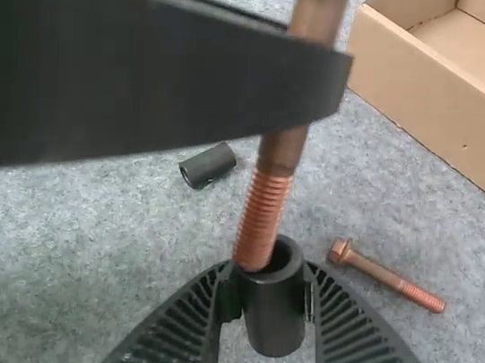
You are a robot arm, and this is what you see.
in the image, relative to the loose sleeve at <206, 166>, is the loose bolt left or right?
Right.

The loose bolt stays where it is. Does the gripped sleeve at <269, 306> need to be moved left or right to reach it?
Right.

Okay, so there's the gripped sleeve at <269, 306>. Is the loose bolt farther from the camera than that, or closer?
Farther.

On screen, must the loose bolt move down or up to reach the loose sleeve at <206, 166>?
Up.

